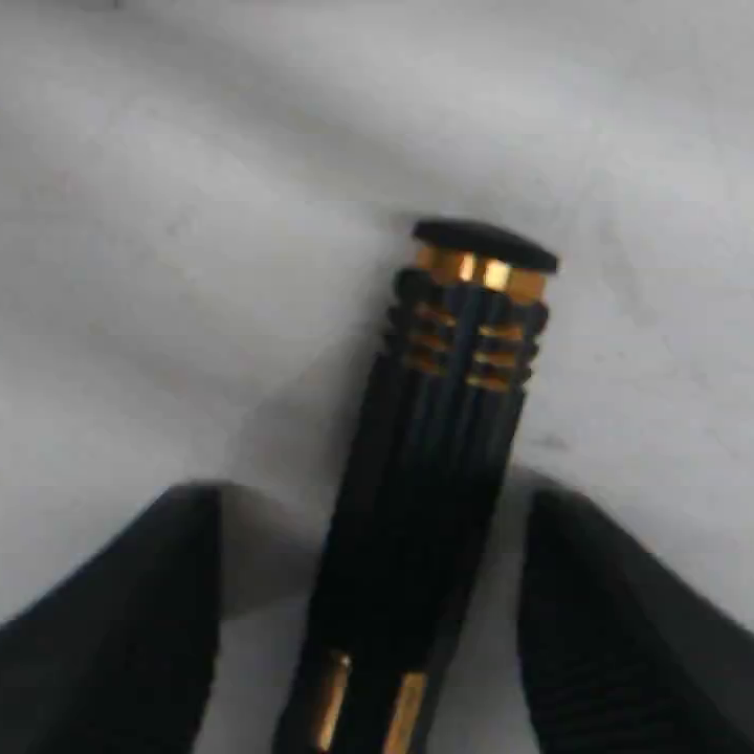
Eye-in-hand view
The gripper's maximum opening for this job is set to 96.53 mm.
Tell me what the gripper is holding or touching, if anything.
The gripper doesn't appear to be holding anything, as gaps are visible between its jaws and the object lying between them.
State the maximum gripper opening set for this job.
The maximum gripper opening is set to 96.53 mm.
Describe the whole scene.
A long black object with gold-coloured accents and a ridged end with a flat cap lies on a pale, whitish surface. Two dark, blurry gripper jaws reach in from the lower left and lower right, on either side of it. The surface has soft shadows and a few faint marks.
In the wrist view, how should the gripper be shifted to sit in line with the spot seen at column 449, row 419?
1 cm to the right, then 2 cm up
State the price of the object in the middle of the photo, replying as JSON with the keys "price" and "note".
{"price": null, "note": "The price can't be told from the photo."}
